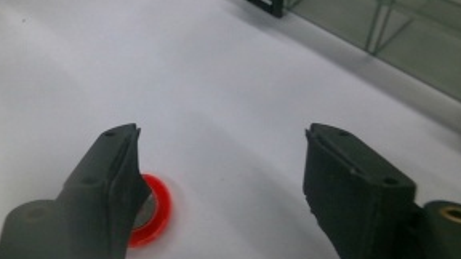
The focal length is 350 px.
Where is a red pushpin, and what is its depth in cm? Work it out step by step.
Pixel: (152, 216)
Edges: (146, 243), (159, 181)
Span in pixels = sqrt((159 - 146)^2 + (243 - 181)^2) = 63 px
True span ≈ 2.4 cm
Distance from the camera = focal length * true span / span in pixels = 350 * 2.4 / 63 = 13.3 cm
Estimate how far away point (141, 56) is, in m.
0.186
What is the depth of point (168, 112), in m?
0.164
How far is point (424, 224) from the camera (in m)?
0.063
